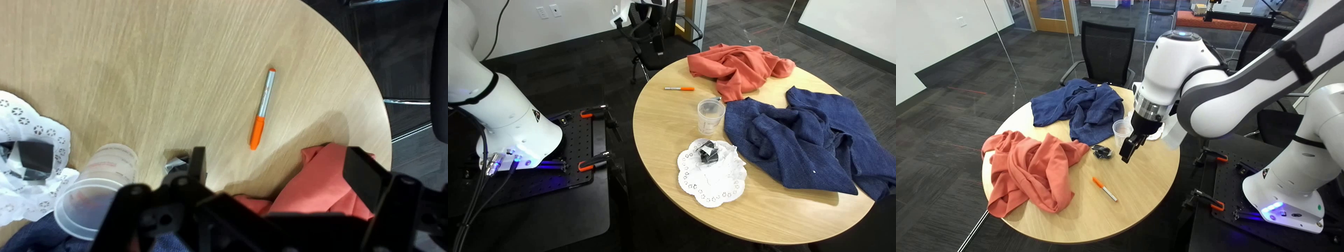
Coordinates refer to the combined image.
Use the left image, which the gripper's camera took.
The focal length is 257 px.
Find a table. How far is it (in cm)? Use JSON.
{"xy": [147, 70], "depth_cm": 34.9}
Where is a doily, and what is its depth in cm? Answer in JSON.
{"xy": [26, 126], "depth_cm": 35.3}
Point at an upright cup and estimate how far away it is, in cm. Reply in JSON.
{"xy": [105, 169], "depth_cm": 32.9}
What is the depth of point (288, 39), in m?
0.359
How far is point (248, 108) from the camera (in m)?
0.398
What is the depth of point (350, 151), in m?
0.152
